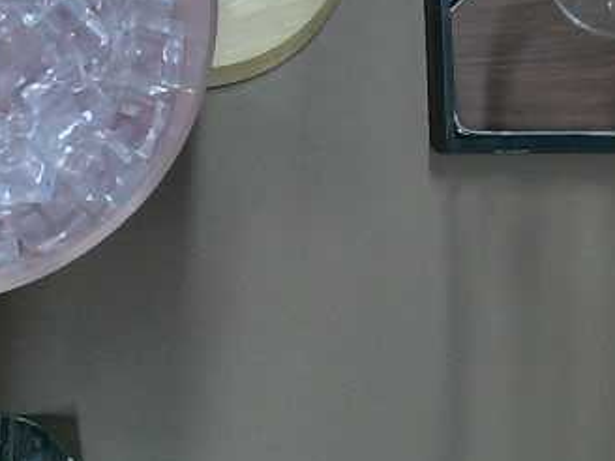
Could you work out the distance between the surface at (492, 441) and the surface at (606, 360)?
1: 65 millimeters 2: 105 millimeters 3: 40 millimeters 4: 25 millimeters

1

Less than 520 millimeters between the lens and the surface at (150, 182)?
1: No 2: Yes

2

Tell me how far into the scene the surface at (259, 115) sits, measured from the camera.
1: 638 millimeters 2: 385 millimeters 3: 1056 millimeters 4: 1748 millimeters

2

Distance of the surface at (64, 297) from camera < 800 millimeters?
1: No 2: Yes

2

